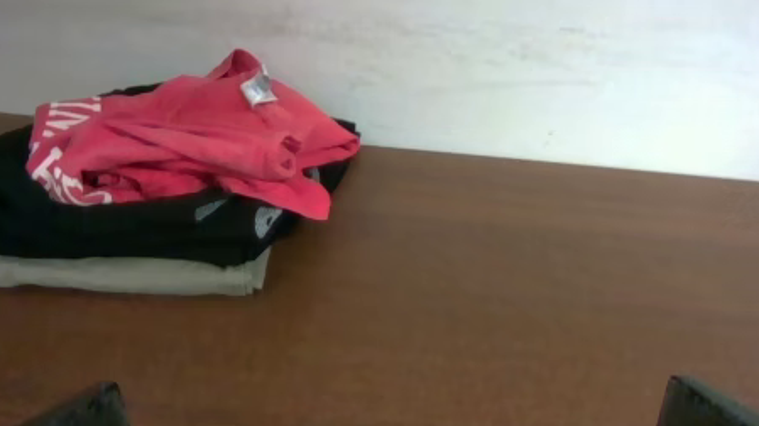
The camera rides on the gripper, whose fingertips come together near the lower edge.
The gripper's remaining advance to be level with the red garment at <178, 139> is 31.3 centimetres.
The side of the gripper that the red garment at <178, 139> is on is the left.
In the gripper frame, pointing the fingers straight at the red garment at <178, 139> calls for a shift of 16.1 centimetres left and 5.4 centimetres down.
